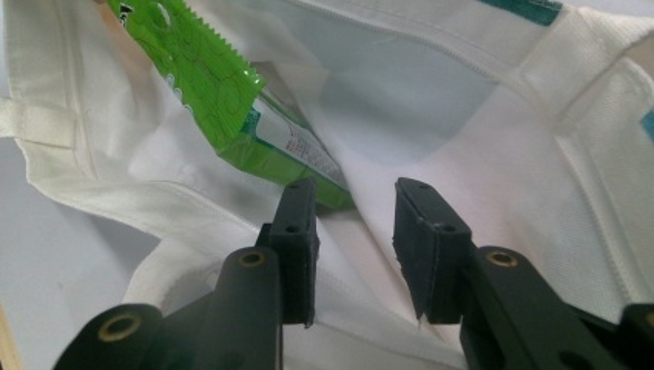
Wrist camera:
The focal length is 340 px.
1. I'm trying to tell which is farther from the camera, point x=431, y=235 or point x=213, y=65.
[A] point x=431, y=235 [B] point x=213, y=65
[B]
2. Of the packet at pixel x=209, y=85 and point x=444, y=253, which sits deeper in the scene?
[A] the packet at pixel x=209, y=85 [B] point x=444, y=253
[A]
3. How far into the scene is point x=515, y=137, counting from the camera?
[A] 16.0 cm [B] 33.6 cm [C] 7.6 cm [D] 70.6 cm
[A]
